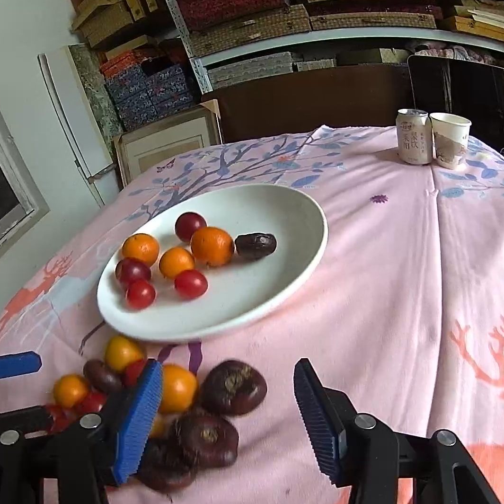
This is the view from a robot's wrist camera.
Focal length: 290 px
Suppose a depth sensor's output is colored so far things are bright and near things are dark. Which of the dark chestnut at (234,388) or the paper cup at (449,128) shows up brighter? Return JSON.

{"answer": "the paper cup"}

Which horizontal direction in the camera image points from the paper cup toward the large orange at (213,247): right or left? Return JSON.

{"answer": "left"}

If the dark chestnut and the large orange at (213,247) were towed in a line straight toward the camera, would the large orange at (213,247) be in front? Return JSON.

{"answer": "no"}

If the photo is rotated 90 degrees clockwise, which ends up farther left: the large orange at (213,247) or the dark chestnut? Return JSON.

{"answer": "the dark chestnut"}

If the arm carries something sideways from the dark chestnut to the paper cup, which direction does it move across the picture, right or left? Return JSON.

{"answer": "right"}

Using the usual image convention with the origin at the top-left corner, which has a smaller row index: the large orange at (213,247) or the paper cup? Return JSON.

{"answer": "the paper cup"}

